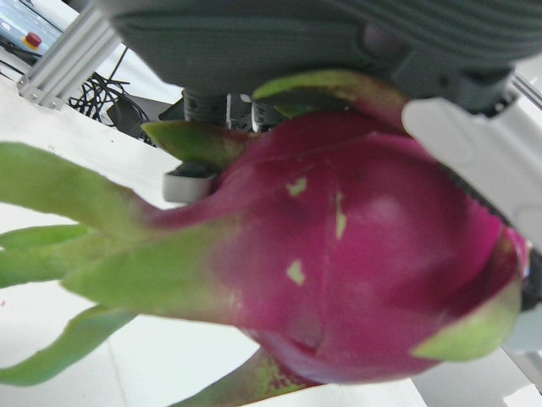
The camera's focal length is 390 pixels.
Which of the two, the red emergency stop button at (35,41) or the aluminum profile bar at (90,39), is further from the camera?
Probably the red emergency stop button.
